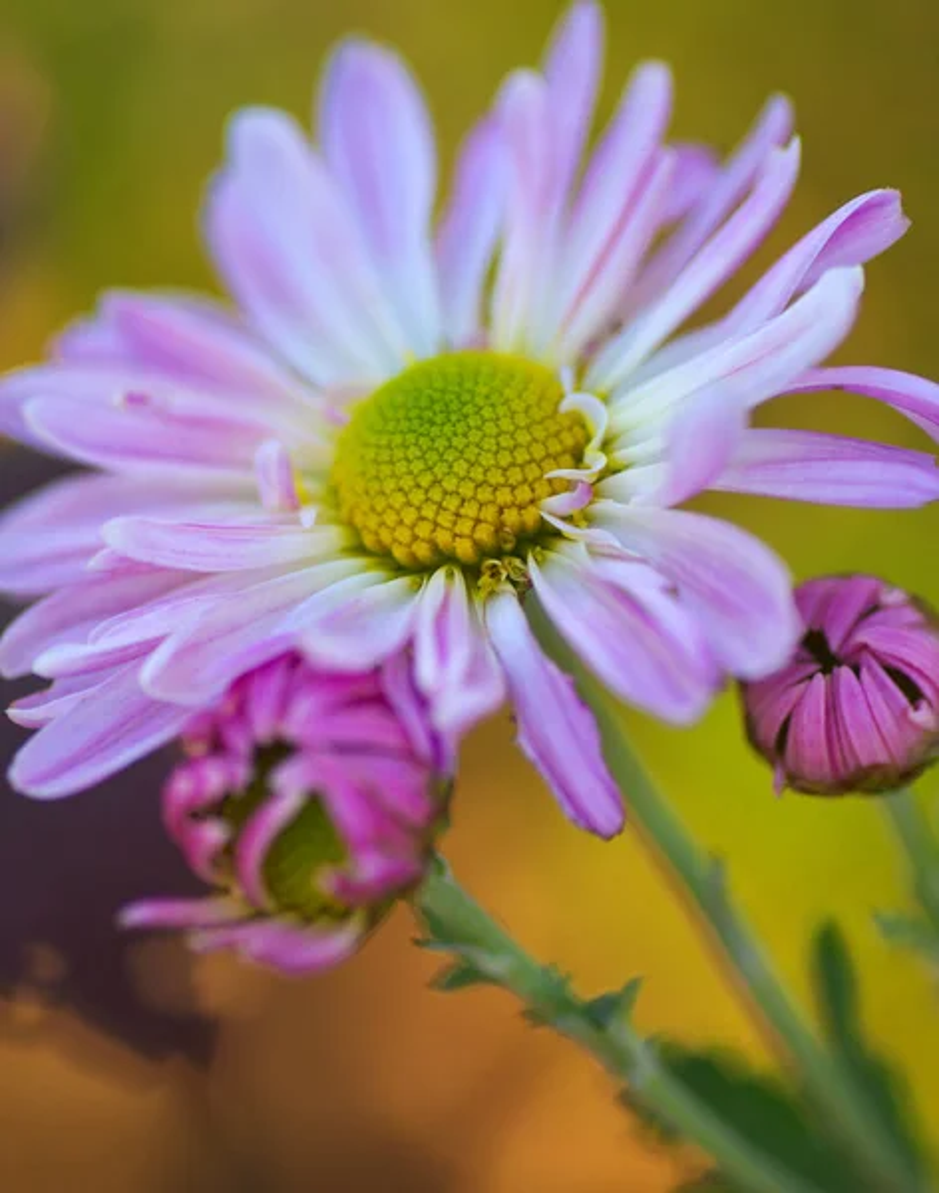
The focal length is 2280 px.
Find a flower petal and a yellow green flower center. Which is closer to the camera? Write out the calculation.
Flower petal: pixel (384, 173), depth ≈ 14.8 cm
Yellow green flower center: pixel (456, 458), depth ≈ 12.4 cm
Comparison: 12.4 < 14.8
Closer to the camera: yellow green flower center
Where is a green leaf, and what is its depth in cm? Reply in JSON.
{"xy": [856, 1044], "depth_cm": 14.0}
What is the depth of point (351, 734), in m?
0.11
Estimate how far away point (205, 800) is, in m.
0.11
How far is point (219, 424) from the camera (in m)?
0.14
